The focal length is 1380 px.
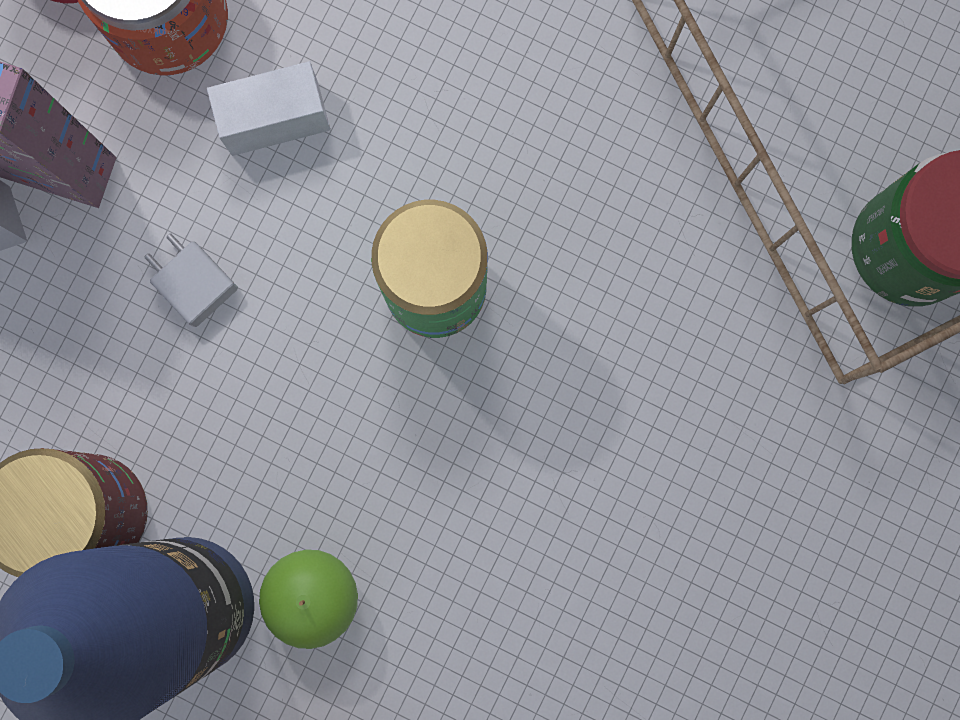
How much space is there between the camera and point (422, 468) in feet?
2.910

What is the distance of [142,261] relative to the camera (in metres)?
0.900

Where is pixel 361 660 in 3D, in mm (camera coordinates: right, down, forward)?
(-75, 190, 875)

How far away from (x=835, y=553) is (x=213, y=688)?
1.326 ft

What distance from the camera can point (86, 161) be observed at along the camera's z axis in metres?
0.853

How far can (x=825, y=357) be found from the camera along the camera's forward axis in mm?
890

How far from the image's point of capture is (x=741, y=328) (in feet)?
2.941

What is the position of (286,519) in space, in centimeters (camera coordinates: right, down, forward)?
(-12.4, 10.2, 88.3)

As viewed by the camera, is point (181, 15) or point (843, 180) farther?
point (843, 180)

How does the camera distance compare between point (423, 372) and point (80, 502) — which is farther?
point (423, 372)

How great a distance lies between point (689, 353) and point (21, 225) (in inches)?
17.39

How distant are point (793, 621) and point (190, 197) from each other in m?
0.475

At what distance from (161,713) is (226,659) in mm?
70

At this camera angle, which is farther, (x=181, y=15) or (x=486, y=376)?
(x=486, y=376)

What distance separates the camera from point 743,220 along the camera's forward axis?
2.964ft

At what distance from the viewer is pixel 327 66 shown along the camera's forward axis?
913 millimetres

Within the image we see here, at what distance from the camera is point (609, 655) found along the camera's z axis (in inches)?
34.47
